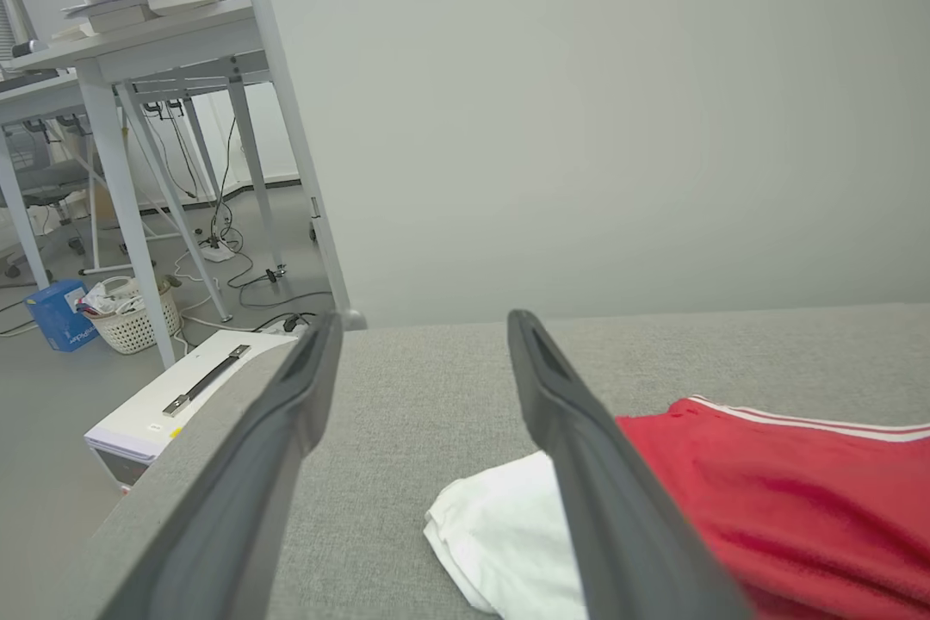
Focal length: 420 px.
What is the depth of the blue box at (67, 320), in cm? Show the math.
Real span ≈ 21.2 cm
Edges: (50, 286), (80, 346)
Apparent span = √((80 − 50)² + (346 − 286)²) = 67 px
Distance from the camera = focal length × real span / apparent span = 420 × 21.2 / 67 = 132.9 cm
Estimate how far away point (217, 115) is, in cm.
277.3
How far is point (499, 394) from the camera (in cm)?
33.4
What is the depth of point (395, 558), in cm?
23.4
